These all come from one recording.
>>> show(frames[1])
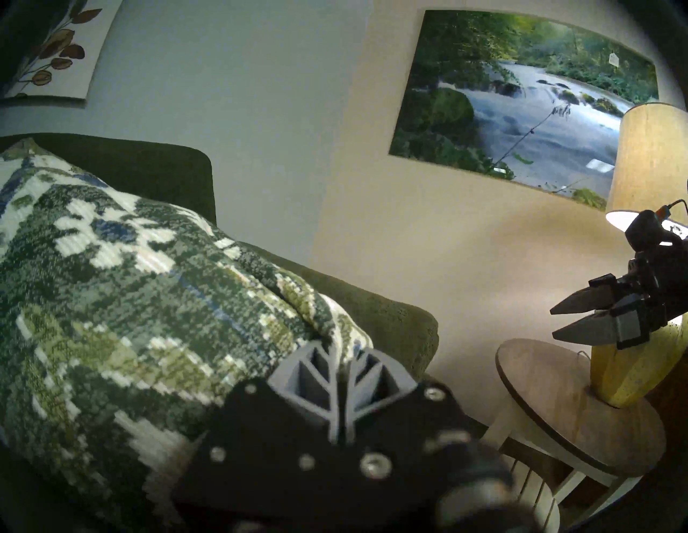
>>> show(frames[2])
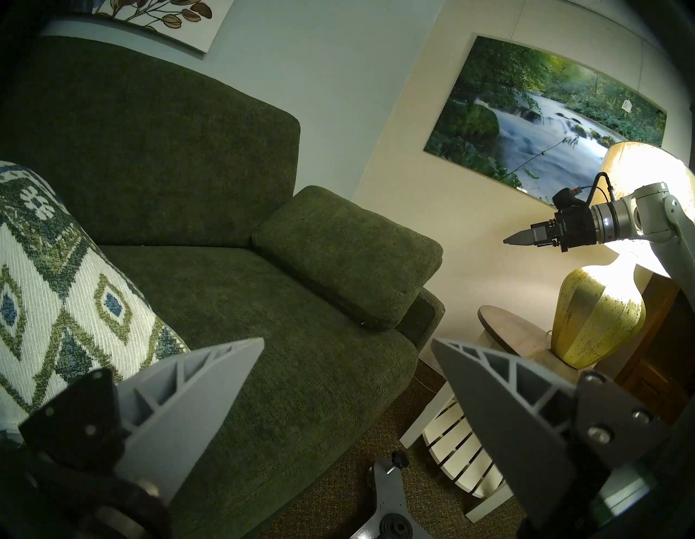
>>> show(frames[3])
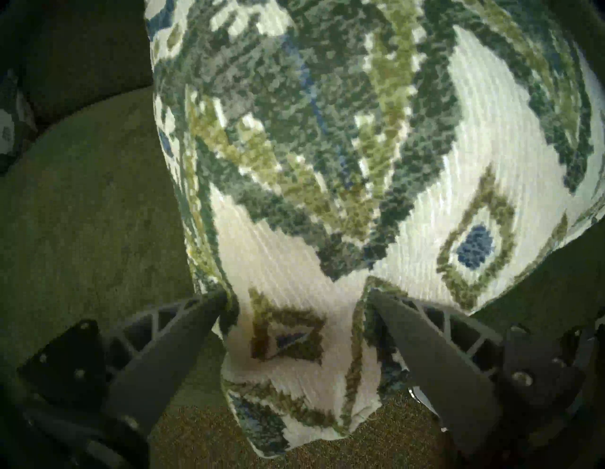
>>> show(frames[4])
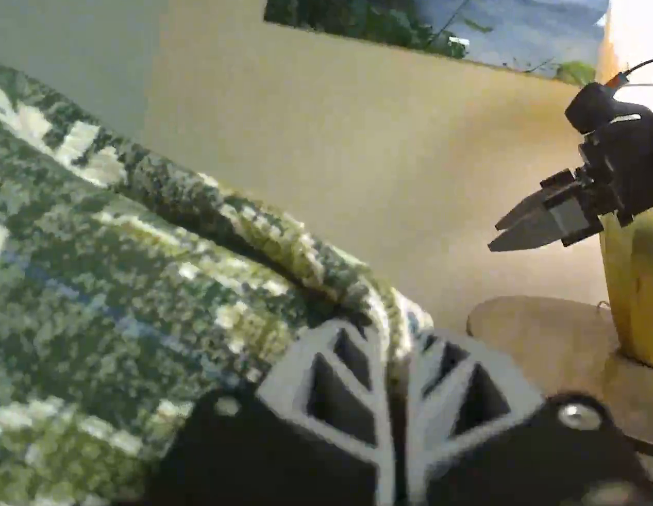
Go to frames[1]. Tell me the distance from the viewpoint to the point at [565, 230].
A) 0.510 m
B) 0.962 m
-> B
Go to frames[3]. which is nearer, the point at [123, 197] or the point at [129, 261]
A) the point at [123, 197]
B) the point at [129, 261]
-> B
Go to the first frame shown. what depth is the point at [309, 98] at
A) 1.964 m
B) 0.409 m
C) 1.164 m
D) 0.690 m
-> C
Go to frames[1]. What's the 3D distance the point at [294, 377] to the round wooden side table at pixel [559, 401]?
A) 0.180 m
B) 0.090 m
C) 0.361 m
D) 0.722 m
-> D
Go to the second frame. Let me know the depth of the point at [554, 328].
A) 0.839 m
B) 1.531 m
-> A
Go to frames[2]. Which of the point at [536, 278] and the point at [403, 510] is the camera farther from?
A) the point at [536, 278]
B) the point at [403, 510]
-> A
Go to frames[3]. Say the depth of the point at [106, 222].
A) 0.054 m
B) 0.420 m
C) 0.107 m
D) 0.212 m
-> D
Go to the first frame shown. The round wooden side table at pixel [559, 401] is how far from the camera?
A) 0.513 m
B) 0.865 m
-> A
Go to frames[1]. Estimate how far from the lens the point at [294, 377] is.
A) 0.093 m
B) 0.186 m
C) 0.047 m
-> A
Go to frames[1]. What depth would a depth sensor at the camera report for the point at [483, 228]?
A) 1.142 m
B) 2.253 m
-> A
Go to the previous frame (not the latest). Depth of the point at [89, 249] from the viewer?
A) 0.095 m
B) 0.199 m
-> B
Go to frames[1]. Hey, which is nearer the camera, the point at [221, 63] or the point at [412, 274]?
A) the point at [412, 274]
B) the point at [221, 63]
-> B
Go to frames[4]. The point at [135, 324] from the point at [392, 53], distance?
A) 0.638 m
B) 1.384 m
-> B
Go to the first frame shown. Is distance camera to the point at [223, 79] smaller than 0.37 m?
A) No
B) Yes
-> A
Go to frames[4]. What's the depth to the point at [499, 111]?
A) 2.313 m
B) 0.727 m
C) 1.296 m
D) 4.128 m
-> C
